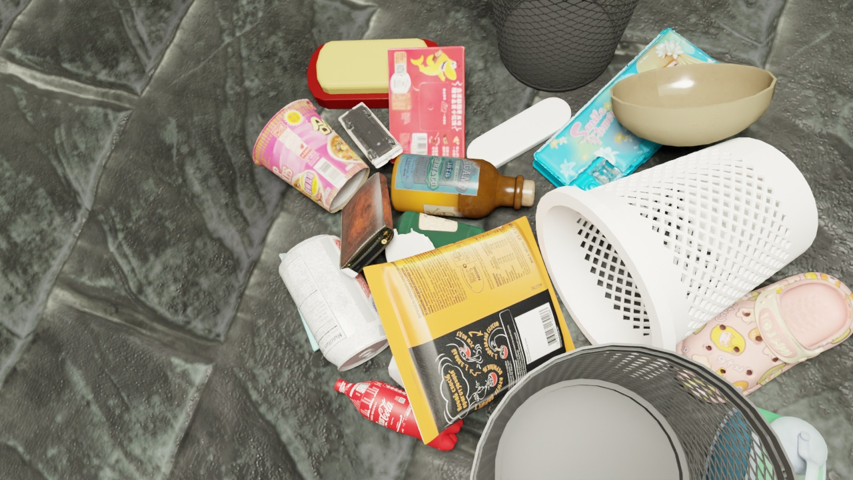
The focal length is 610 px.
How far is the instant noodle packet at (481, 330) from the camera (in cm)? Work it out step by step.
Edge pixels: (369, 265), (431, 442)
True size ≈ 18.2 cm
Size in the image = sqrt((431 - 369)^2 + (442 - 265)^2) = 188 px
Depth = focal length * true size / size in the image = 610 * 18.2 / 188 = 59.1 cm
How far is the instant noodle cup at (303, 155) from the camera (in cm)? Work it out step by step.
Edge pixels: (267, 122), (355, 193)
True size ≈ 13.2 cm
Size in the image = sqrt((355 - 267)^2 + (193 - 122)^2) = 113 px
Depth = focal length * true size / size in the image = 610 * 13.2 / 113 = 71.3 cm
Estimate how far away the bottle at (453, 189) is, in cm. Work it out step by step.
Edge pixels: (390, 183), (535, 194)
True size ≈ 16.4 cm
Size in the image = sqrt((535 - 390)^2 + (194 - 183)^2) = 145 px
Depth = focal length * true size / size in the image = 610 * 16.4 / 145 = 69.0 cm
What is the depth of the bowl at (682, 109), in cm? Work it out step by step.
Edge pixels: (610, 96), (773, 96)
True size ≈ 16.5 cm
Size in the image = 773 - 610 = 163 px
Depth = focal length * true size / size in the image = 610 * 16.5 / 163 = 61.7 cm
